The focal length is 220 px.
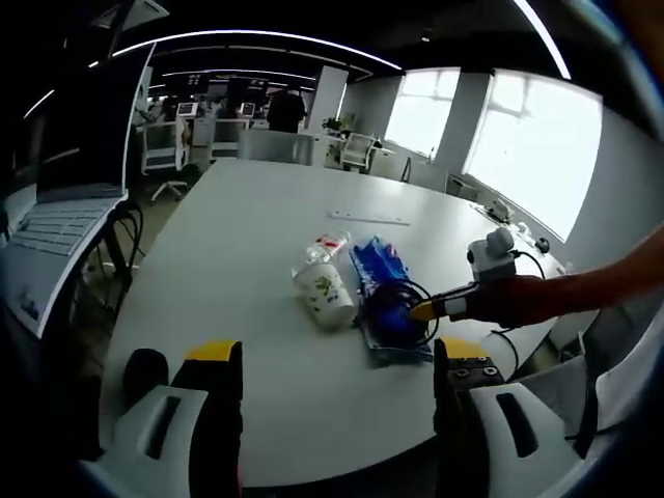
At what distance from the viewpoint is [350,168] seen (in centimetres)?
344.7

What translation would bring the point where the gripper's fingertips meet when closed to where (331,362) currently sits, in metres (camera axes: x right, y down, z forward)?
(-0.007, 0.099, 0.135)

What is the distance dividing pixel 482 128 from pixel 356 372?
333.4 cm

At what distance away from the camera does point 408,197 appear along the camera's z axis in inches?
40.80

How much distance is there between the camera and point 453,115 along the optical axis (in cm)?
257.2

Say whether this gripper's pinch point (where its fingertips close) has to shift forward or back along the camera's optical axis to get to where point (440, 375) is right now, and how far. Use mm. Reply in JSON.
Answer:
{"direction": "back", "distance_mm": 39}

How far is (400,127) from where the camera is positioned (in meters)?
3.899

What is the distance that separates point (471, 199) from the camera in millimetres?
2360

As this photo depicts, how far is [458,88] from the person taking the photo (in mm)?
2364

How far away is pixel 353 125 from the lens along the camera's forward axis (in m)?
5.617

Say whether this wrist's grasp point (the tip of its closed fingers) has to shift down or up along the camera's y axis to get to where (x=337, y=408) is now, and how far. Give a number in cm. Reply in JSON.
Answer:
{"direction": "down", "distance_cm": 13.6}

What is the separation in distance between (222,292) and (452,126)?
357.4 centimetres

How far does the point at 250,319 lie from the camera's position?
28.4 centimetres

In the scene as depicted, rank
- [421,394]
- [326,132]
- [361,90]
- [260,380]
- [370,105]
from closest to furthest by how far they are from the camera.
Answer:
[260,380] → [421,394] → [326,132] → [370,105] → [361,90]

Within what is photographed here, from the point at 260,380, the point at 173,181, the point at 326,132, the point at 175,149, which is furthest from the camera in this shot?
the point at 326,132

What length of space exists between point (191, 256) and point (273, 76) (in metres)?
6.494

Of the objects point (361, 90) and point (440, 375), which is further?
point (361, 90)

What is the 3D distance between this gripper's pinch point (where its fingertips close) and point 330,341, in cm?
18.2

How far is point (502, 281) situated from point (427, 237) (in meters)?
0.450

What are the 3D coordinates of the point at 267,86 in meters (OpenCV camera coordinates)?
(-1.086, -2.455, 2.548)

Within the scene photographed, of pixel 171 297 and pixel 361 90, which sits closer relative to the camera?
pixel 171 297

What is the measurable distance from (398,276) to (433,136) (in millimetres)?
3696

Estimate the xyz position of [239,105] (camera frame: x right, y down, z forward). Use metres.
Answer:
(-1.246, -1.788, 2.118)

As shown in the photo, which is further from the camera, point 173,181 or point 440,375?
point 173,181

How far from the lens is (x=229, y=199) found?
57.7cm

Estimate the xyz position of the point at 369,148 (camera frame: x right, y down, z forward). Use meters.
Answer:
(0.509, -1.606, 3.285)

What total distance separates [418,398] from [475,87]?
3.657m
